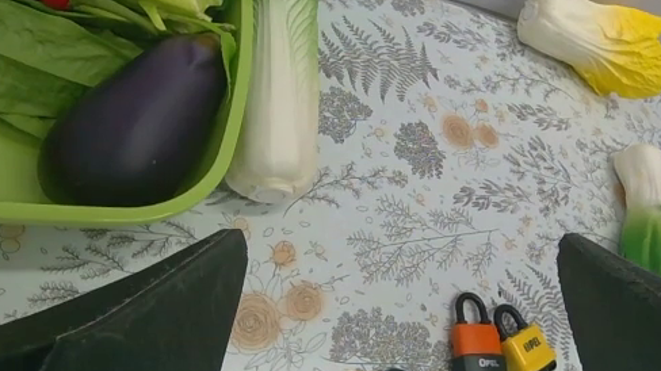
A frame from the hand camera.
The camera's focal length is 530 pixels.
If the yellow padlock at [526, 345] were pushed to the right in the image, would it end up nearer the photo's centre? no
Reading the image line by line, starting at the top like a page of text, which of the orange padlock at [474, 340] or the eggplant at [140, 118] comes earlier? the eggplant
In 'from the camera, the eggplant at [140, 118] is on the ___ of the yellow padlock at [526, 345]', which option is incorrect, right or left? right
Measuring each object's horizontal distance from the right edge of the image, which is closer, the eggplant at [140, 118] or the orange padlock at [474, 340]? the orange padlock
